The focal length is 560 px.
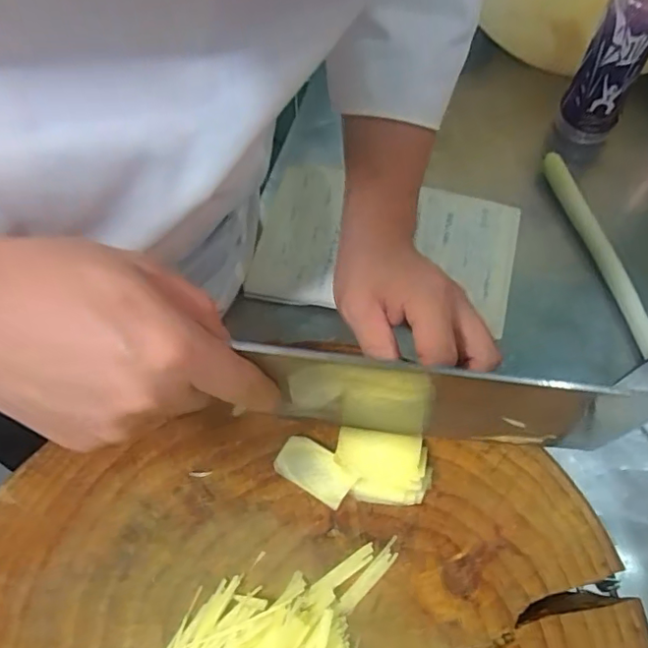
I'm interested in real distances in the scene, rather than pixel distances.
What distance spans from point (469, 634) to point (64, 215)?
1.019 feet

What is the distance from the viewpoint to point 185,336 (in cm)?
24.2

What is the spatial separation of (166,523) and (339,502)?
10.7 cm

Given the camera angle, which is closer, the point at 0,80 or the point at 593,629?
the point at 0,80

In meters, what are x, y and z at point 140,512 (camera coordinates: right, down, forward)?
(-0.113, 0.117, 0.339)

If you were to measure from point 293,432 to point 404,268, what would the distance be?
0.127 metres

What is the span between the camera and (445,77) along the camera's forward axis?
0.384 m

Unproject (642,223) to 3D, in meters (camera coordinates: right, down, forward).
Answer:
(0.398, -0.122, 0.696)

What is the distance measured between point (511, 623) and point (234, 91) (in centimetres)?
31.8

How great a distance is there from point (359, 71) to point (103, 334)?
0.848ft

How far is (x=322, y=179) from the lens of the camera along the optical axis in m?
0.622

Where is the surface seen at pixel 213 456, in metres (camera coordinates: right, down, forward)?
(-0.071, 0.087, 0.356)

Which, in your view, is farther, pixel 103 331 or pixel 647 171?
pixel 647 171

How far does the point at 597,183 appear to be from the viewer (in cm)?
70.9

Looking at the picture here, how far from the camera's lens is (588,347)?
0.547 metres

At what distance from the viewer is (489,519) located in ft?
1.085

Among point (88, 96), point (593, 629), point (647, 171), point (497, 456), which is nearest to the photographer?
point (88, 96)

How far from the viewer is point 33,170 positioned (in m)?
0.268

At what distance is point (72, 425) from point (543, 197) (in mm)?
569

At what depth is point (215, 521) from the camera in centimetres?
33.7

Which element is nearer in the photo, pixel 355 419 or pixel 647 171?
pixel 355 419

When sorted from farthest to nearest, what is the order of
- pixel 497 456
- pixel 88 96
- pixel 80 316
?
pixel 497 456 > pixel 88 96 > pixel 80 316

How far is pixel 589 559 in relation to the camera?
0.315m
